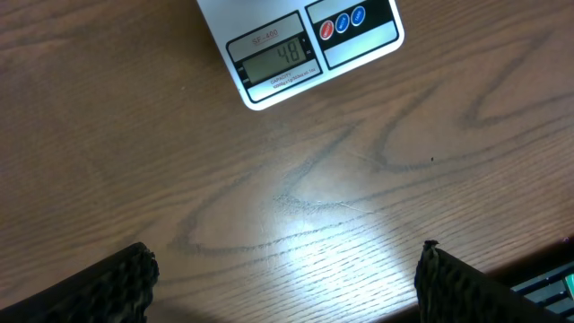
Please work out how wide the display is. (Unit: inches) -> 0.8
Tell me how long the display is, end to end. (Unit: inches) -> 2.0
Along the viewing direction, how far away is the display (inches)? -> 9.8
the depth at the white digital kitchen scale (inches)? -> 9.7
